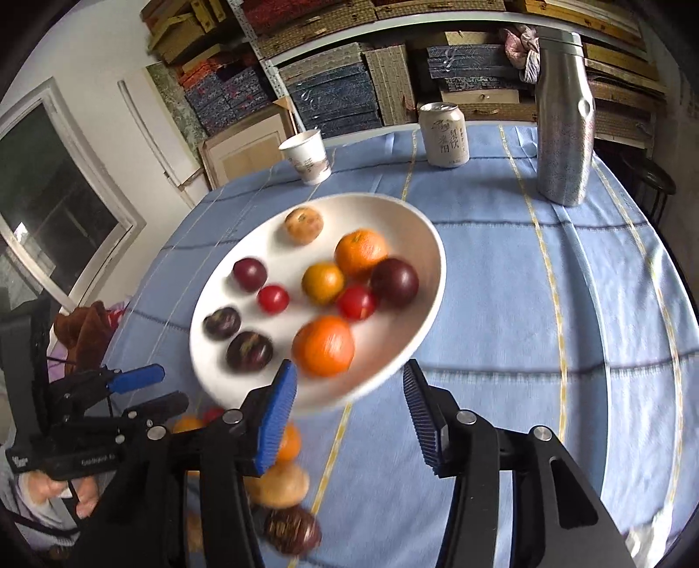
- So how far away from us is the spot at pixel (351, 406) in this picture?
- Around 18.8cm.
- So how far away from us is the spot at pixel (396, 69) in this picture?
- Around 83.2cm.
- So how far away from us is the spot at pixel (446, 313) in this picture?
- Around 20.8cm.
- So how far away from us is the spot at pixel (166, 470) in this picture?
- Around 4.9cm.
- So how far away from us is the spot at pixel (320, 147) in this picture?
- Around 38.8cm.
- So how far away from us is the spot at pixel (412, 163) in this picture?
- Around 37.5cm.
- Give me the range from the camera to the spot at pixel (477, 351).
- Around 18.1cm.
